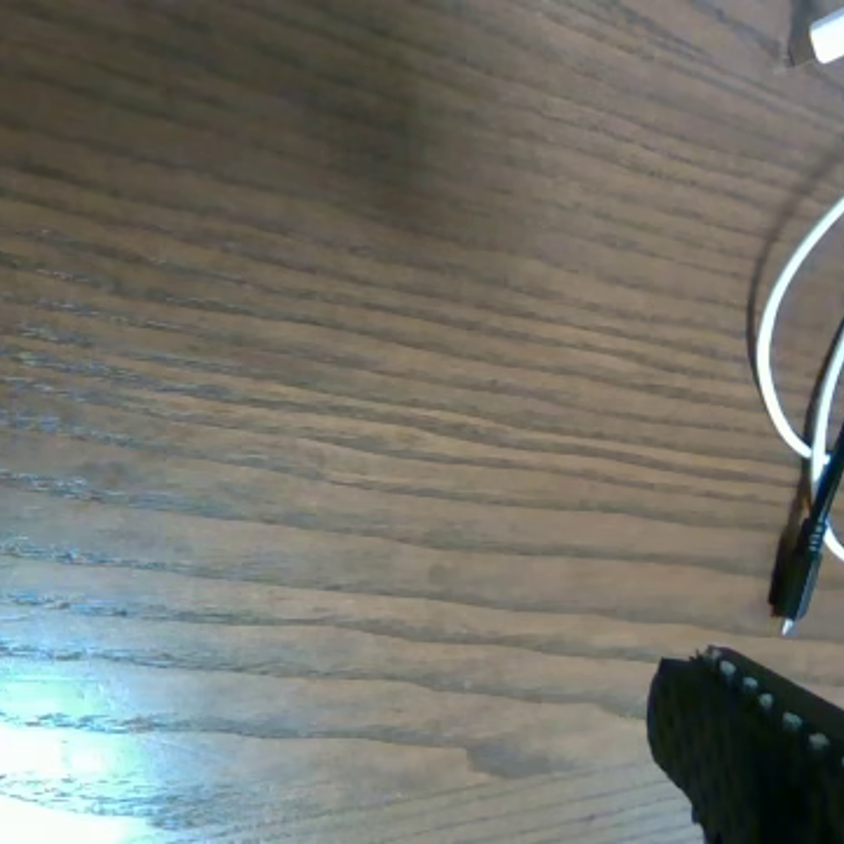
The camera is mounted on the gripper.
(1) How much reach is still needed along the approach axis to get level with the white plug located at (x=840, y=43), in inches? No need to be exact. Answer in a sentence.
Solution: For the fingertips to be even with the white plug located at (x=840, y=43), the arm must advance 6 in.
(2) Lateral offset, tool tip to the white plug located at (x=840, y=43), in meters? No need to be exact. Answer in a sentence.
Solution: In the left-right direction, the white plug located at (x=840, y=43) is displaced from the claw by 0.14 m right.
